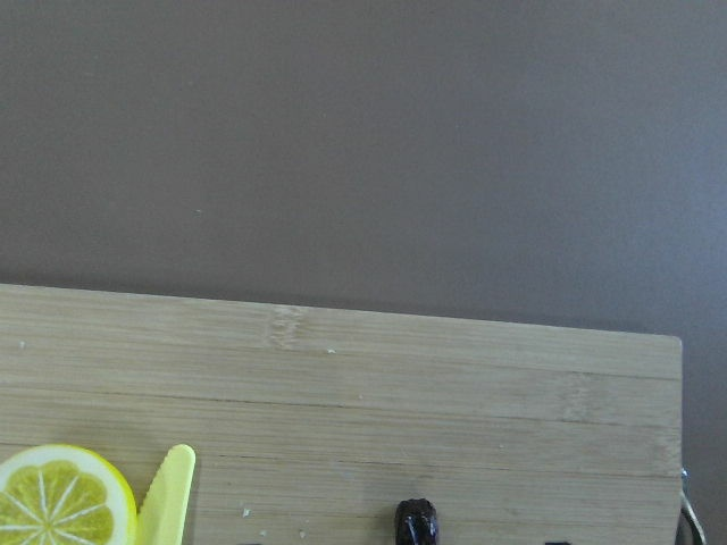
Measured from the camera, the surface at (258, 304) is 23 cm away.
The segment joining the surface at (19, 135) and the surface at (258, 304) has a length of 13 cm.
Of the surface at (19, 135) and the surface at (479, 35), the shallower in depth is the surface at (19, 135).
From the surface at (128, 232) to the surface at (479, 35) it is 20 cm.
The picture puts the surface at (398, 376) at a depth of 23 cm.
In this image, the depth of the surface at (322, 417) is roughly 23 cm.
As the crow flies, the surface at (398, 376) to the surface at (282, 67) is 16 cm.
